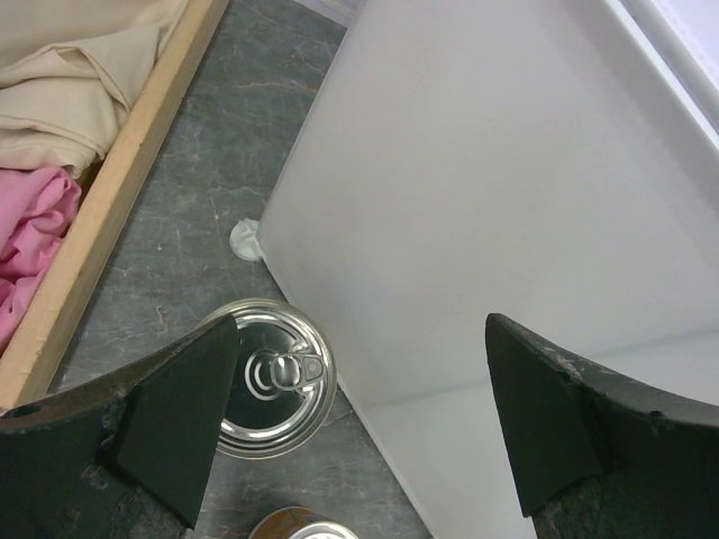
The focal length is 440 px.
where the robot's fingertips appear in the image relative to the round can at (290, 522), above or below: above
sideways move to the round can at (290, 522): 0.045 meters left
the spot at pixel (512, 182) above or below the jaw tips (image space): above
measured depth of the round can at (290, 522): 0.270 meters
